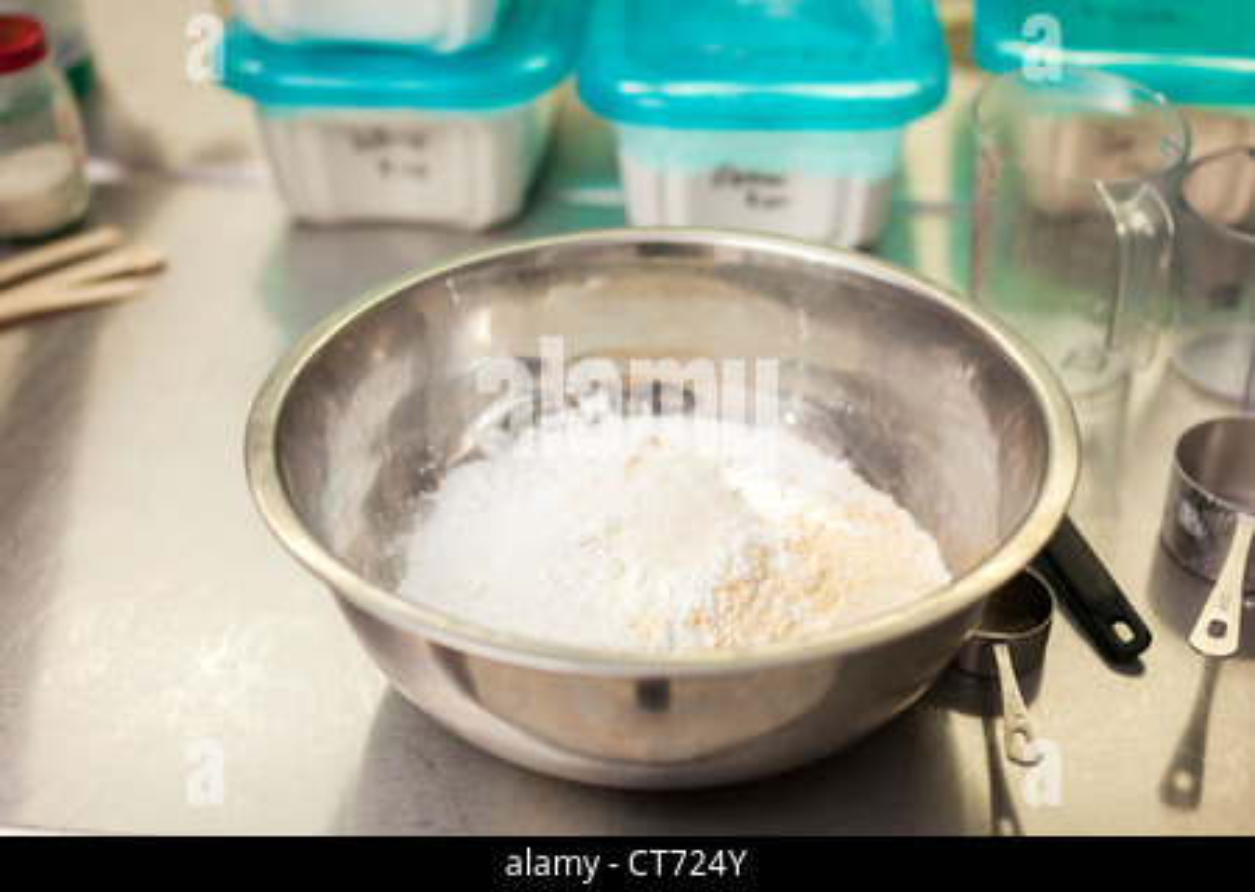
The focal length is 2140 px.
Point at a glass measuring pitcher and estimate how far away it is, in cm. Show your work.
Location: (1077, 218)
Edges: (1066, 68), (1089, 391)
Apparent size = √((1089 - 1066)² + (391 - 68)²) = 324 px
Real size ≈ 15.3 cm
Depth = focal length · real size / apparent size = 2140 · 15.3 / 324 = 101.1 cm
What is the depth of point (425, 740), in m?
0.806
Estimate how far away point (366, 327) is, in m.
0.850
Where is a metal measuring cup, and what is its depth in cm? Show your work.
Location: (1013, 653)
Edges: (1010, 759), (1016, 575)
Apparent size = √((1016 - 1010)² + (759 - 575)²) = 184 px
Real size ≈ 7.0 cm
Depth = focal length · real size / apparent size = 2140 · 7.0 / 184 = 81.4 cm
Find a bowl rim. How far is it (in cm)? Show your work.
Location: (665, 662)
Edges: (252, 489), (1077, 478)
Apparent size = √((1077 - 252)² + (489 - 478)²) = 825 px
Real size ≈ 27.4 cm
Depth = focal length · real size / apparent size = 2140 · 27.4 / 825 = 71.1 cm
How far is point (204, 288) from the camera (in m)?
1.080
